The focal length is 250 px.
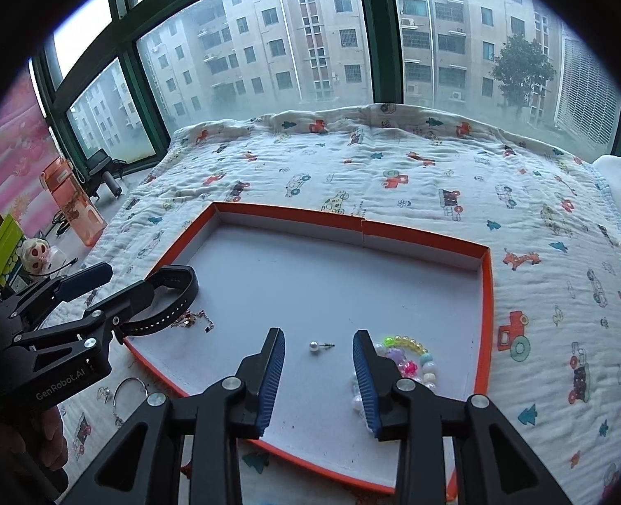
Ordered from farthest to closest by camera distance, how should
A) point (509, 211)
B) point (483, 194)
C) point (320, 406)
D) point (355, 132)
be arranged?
point (355, 132), point (483, 194), point (509, 211), point (320, 406)

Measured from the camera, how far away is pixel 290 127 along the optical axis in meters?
0.47

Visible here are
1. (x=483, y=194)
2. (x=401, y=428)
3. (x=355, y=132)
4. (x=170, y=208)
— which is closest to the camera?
(x=401, y=428)

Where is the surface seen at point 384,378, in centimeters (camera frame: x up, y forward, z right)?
(-4.3, 7.6, 2.5)

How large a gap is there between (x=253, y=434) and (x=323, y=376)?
11.0cm

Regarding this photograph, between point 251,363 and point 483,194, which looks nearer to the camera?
point 251,363

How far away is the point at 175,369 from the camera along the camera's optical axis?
182mm

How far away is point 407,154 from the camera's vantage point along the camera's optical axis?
350mm

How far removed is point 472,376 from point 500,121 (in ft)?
1.65

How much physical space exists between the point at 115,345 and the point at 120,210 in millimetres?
348

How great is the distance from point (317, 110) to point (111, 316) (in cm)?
51.8

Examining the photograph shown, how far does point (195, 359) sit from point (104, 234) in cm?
40.5

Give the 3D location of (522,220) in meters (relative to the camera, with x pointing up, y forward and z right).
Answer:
(0.044, 0.227, 0.258)

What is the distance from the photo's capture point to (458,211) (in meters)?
0.26

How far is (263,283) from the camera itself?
23.1cm

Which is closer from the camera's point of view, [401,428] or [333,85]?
[401,428]

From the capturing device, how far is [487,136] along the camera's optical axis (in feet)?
1.17

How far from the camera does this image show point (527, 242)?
207 millimetres

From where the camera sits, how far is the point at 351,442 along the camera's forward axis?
12.7cm

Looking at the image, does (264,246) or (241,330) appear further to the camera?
(264,246)

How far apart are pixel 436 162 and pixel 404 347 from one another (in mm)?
290

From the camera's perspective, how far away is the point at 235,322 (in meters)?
0.21

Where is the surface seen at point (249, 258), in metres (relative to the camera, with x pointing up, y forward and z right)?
(-0.006, 0.258, -0.064)
